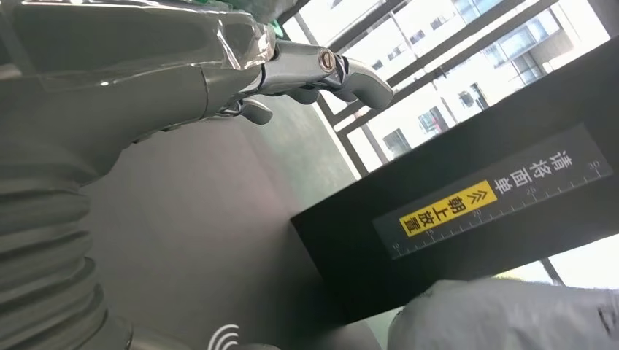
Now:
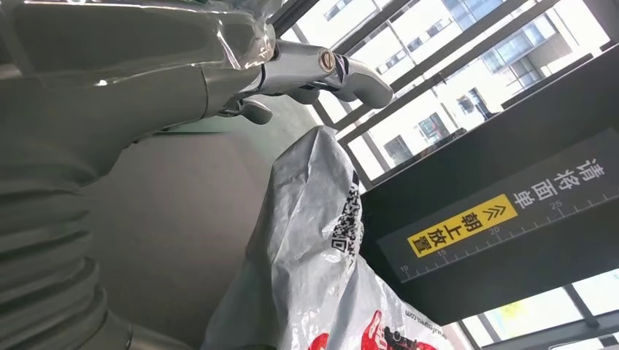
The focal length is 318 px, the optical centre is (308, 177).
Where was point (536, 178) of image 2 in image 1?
[514, 166]
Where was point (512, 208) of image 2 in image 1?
[493, 193]
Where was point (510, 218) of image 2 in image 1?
[491, 202]
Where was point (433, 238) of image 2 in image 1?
[422, 219]
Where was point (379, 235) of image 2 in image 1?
[375, 216]
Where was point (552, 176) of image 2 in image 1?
[528, 165]
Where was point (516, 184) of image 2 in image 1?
[496, 172]
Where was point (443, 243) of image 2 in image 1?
[431, 223]
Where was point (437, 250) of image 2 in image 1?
[426, 230]
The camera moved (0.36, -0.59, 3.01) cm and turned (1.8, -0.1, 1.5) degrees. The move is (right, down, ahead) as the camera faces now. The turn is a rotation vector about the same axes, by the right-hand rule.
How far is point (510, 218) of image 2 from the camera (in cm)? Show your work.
Same point in image 1: (491, 202)
Lens distortion: small
Without the rotation = (491, 202) rotated by (-1.8, 0.1, -1.5) degrees = (493, 207)
Shift in x = 493 - 510 = -17 px
Pixels from centre = 493 - 308 = 185 px
Depth = (focal length * move right - pixels from centre * move ahead) / shift = (318 * 0.36 - 185 * 3.01) / (-17) = (114.48 - 556.85) / (-17) = -442.37 / (-17) = 26.0 cm
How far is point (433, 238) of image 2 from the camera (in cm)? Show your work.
Same point in image 1: (422, 219)
Lens distortion: small
Without the rotation = (422, 219) rotated by (-1.8, 0.1, -1.5) degrees = (424, 226)
Shift in y = 226 - 238 = -12 px
Pixels from centre = 226 - 177 = 49 px
Depth = (focal length * move down - pixels from centre * move ahead) / shift = (318 * (-0.59) - 49 * 3.01) / (-12) = (-187.62 - 147.49) / (-12) = -335.11 / (-12) = 27.9 cm
